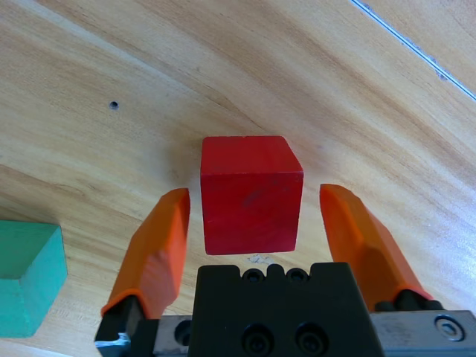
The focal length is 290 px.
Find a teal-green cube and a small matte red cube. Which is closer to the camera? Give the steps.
Teal-green cube: at (32, 251), depth ≈ 14.3 cm
Small matte red cube: at (251, 176), depth ≈ 11.0 cm
Depths: 11.0 < 14.3
Closer: small matte red cube
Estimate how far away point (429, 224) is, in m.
0.183
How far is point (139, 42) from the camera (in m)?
0.123
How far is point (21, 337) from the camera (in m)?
0.144
